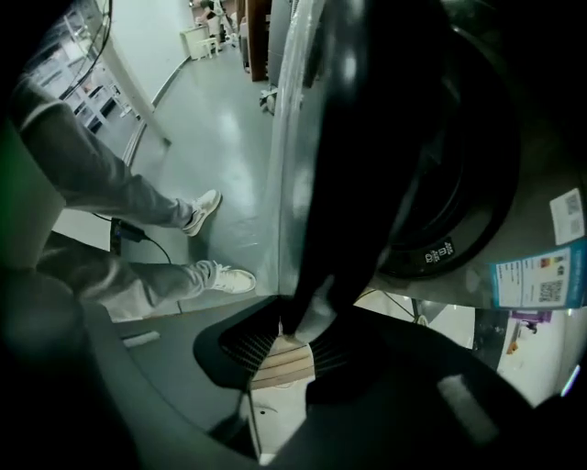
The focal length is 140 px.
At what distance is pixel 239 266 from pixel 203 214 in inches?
12.53

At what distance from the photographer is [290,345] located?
644 mm

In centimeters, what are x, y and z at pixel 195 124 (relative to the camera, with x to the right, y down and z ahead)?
(-77.8, -82.0, 79.4)

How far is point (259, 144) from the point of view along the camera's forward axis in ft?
2.573

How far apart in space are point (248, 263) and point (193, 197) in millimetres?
488

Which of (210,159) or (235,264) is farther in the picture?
(210,159)

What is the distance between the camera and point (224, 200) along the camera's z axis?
67.5 cm

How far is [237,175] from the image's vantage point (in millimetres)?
717

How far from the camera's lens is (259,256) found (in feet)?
2.046

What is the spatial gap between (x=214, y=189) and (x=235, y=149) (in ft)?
1.015

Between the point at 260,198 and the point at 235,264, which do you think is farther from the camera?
the point at 260,198

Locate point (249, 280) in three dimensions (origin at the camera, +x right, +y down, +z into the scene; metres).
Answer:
(-0.195, 0.221, 0.556)

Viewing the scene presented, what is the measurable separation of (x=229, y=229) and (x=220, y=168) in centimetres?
38.6

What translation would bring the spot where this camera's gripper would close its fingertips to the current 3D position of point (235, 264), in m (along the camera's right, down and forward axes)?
(-0.269, 0.115, 0.496)

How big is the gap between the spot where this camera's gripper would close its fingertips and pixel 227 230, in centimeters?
62.5

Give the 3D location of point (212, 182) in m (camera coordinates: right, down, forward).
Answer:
(-0.465, -0.262, 0.694)

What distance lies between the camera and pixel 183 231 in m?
0.563

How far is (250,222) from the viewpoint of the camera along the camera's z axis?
66.0cm

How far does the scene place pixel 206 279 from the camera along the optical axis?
1.393 ft

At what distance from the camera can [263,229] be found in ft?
2.158

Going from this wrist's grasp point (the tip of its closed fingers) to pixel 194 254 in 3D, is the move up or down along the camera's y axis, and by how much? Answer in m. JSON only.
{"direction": "down", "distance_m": 0.076}

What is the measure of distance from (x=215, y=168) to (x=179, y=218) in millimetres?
396

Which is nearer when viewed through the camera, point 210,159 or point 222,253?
point 222,253

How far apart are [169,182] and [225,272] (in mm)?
714
